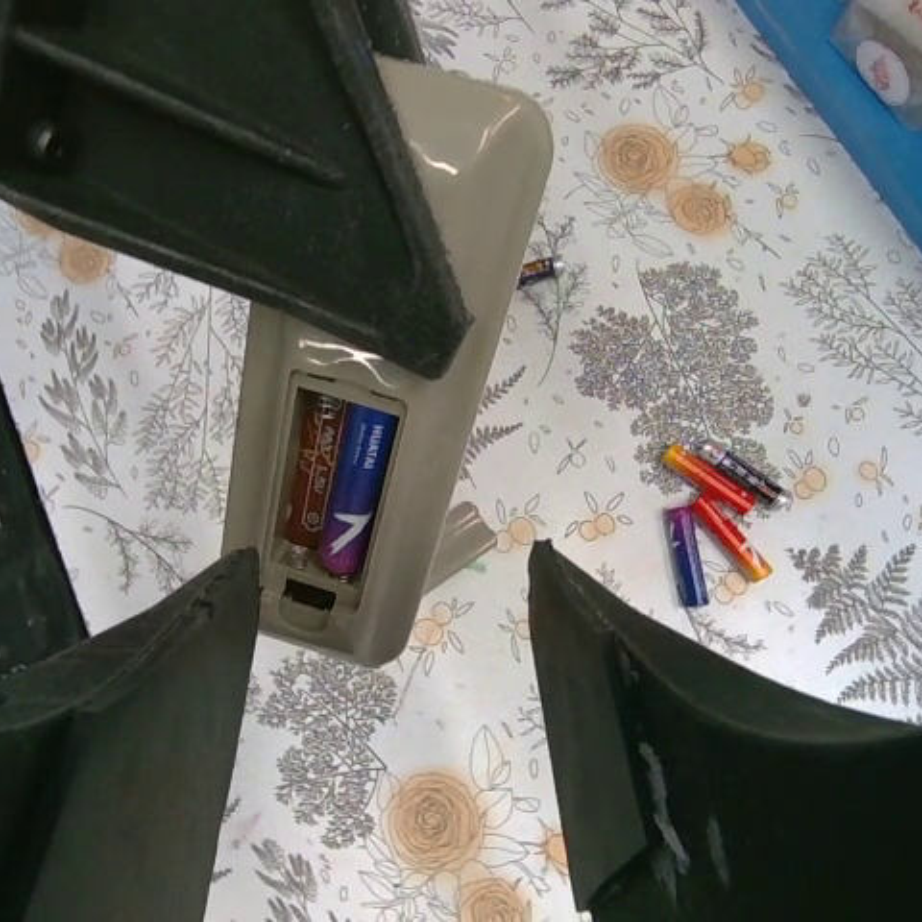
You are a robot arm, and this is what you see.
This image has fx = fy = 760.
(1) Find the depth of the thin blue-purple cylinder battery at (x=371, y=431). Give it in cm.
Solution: 15.0 centimetres.
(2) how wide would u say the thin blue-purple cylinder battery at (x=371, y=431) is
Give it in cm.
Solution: Approximately 1.0 centimetres.
